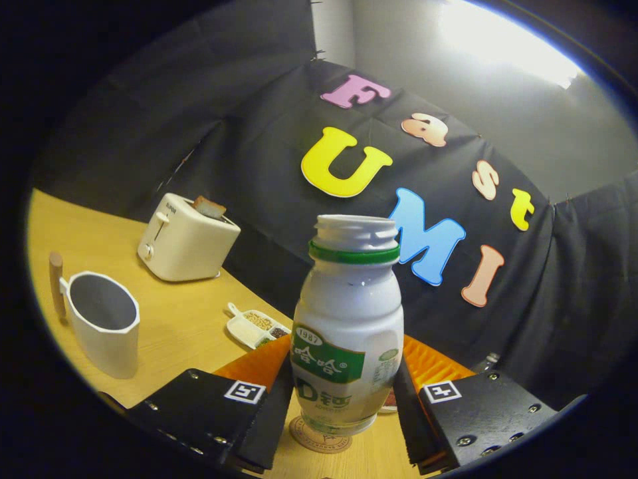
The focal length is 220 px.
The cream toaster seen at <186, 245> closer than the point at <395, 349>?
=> no
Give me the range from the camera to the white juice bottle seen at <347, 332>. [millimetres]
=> about 80 mm
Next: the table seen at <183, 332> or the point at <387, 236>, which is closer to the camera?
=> the point at <387, 236>
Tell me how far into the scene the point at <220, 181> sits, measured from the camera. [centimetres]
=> about 83.8 cm
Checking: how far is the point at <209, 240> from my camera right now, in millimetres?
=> about 411 mm
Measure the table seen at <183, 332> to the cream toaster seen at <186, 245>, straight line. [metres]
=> about 0.184 m
